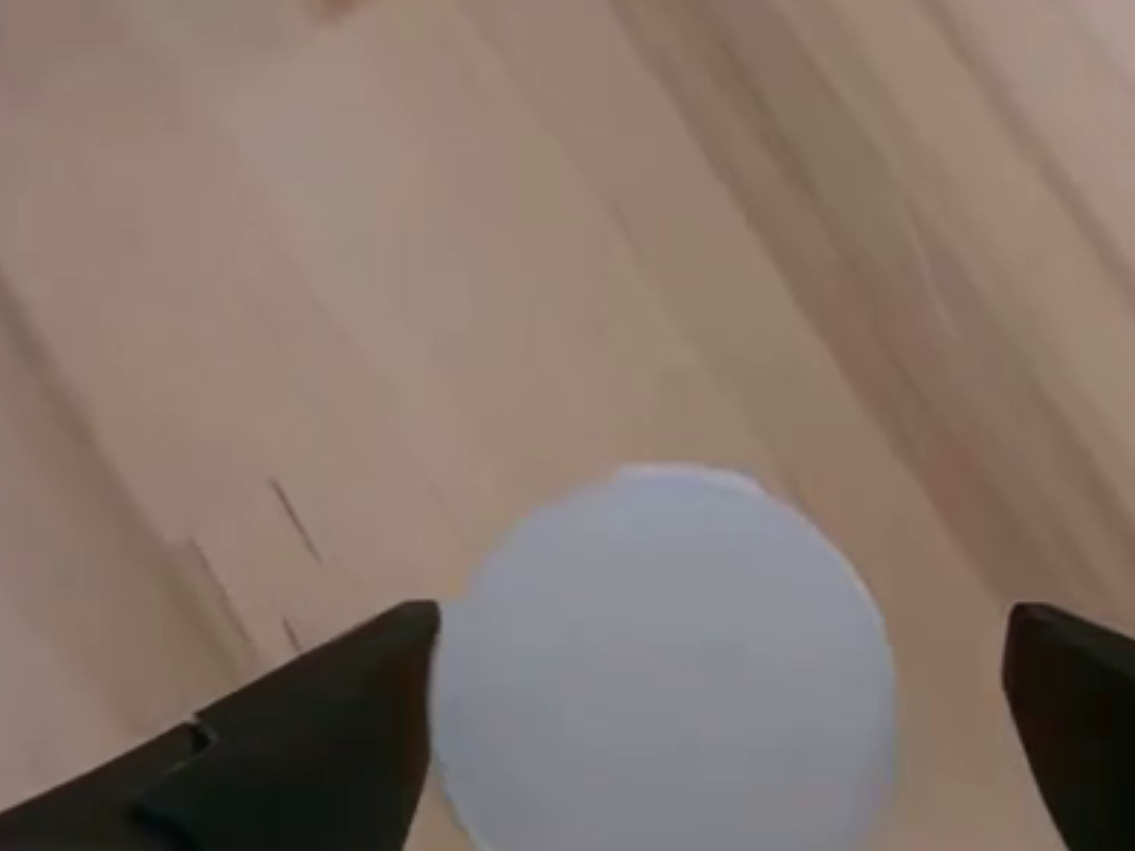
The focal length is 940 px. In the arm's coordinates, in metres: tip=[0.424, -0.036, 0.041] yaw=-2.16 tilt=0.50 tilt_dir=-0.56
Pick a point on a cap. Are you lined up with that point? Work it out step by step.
Cap: pixel (670, 693)
Where the gripper would land: (733, 637)
Error right in the picture: about -0.007 m
Error up in the picture: about -0.004 m
Picture right, in the arm's axes = (cos(yaw), sin(yaw)) = (cos(-2.16), sin(-2.16)) = (-0.556, -0.831)
Picture up, in the arm's axes = (-sin(yaw), cos(yaw)) = (0.831, -0.556)
Move = error right * picture right + error up * picture up = -0.007 * (-0.556, -0.831) + (-0.004) * (0.831, -0.556) = (0.001, 0.008) m
Goal = tip + move = (0.424, -0.036) + (0.001, 0.008) = (0.425, -0.028) m
Distance to move = sqrt(0.001^2 + 0.008^2) = 0.008 m
Lined up (within 0.02 m)? 0.008 < 0.02, so yes
